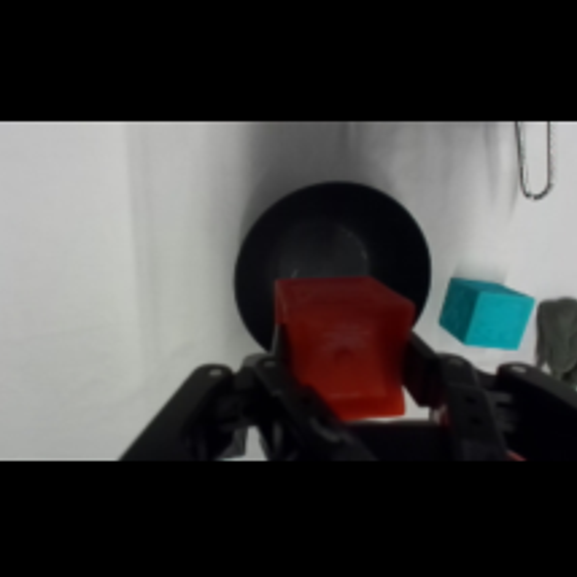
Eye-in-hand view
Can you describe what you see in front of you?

My black gripper is holding a red cube above or in front of a round black bowl on a white surface. To the right there is a teal cube, with a bent metal wire above it and a dark grey object partly cut off at the edge.

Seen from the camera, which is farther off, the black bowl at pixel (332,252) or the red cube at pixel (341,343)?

The black bowl

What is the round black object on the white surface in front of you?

A black bowl

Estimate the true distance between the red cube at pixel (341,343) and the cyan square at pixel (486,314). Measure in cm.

24.8 centimetres

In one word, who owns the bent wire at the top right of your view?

Unknown

